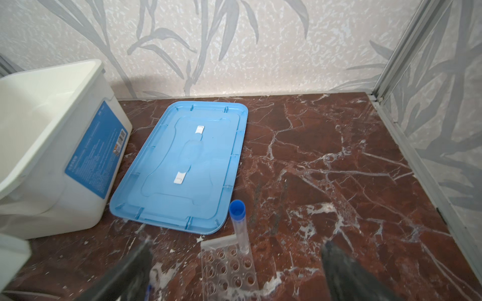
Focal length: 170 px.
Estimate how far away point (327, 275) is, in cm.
8.8
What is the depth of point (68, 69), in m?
0.382
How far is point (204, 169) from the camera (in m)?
0.381
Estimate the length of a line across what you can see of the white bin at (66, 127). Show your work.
Actual size: about 33.6 cm
Edges: (65, 64), (65, 232)
Size in the image = 232 - 64 = 168 px
